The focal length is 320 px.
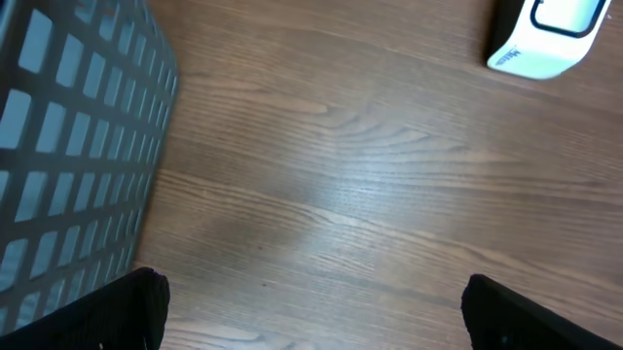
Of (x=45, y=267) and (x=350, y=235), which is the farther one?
(x=350, y=235)

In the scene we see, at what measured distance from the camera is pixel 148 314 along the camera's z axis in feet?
0.291

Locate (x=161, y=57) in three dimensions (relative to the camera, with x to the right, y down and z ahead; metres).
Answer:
(-0.145, -0.113, 0.298)

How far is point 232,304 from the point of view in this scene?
37.4 cm

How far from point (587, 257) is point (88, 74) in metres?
0.561

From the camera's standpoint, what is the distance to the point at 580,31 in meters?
0.341

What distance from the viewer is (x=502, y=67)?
39.4 centimetres

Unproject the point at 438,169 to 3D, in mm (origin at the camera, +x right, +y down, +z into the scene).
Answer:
(157, -8, 395)

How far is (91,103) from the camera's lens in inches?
7.87

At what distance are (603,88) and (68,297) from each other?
626 millimetres

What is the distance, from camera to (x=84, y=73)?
185 mm

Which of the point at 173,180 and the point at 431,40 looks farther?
the point at 431,40

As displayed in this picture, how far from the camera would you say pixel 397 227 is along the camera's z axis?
38.9cm

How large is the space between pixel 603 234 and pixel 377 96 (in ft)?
1.135

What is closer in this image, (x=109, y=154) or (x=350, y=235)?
(x=109, y=154)

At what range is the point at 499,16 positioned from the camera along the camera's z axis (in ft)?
1.293

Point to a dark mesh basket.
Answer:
[67,146]

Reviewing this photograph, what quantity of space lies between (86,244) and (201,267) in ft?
0.502
